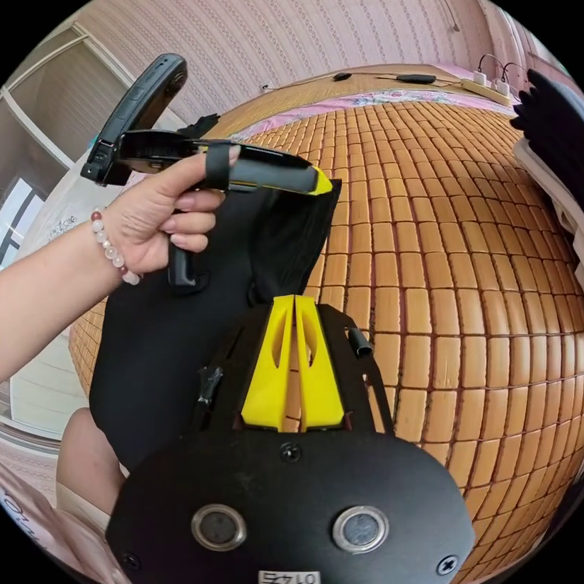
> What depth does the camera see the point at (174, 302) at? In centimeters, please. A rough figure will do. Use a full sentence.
The point at (174, 302) appears at a camera distance of 23 centimeters.
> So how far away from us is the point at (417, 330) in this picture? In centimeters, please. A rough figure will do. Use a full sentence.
Relative to the camera, the point at (417, 330) sits at a depth of 12 centimeters.
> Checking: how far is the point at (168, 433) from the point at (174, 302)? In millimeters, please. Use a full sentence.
The vector from the point at (168, 433) to the point at (174, 302) has a length of 158 millimeters.
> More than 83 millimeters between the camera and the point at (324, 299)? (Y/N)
Y.
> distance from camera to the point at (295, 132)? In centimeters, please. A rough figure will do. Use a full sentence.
The estimated depth of the point at (295, 132) from the camera is 34 centimeters.
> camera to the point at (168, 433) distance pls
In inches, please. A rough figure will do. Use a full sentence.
Measured from the camera, the point at (168, 433) is 6 inches away.
